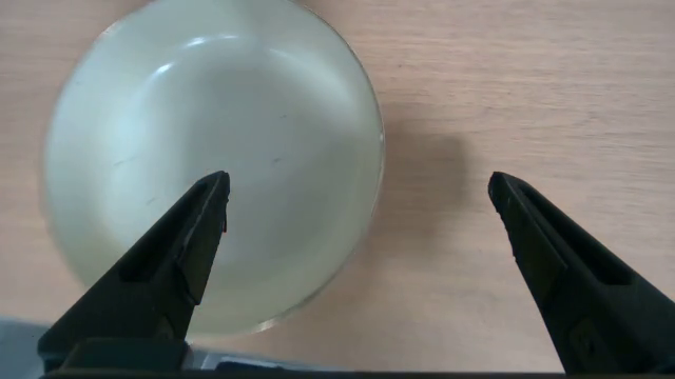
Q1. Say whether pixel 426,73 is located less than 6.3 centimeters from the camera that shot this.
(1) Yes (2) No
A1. (2) No

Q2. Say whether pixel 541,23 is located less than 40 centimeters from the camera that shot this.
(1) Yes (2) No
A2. (1) Yes

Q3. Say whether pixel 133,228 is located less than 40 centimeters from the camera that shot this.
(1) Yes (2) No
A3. (1) Yes

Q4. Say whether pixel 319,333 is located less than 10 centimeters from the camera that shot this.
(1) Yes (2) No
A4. (2) No

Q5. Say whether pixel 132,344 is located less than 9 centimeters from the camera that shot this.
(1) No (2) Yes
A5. (2) Yes

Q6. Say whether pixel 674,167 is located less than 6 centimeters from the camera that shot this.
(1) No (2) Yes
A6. (1) No

